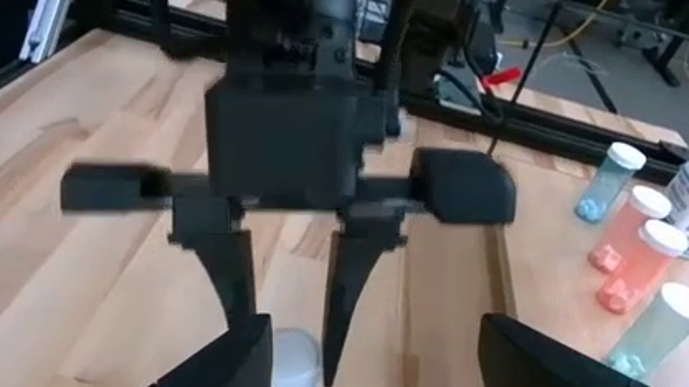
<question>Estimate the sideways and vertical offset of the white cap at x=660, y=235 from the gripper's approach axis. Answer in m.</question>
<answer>Right: 0.182 m, down: 0.045 m.</answer>
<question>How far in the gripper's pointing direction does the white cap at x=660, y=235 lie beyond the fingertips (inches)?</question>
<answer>Roughly 8.1 in.</answer>
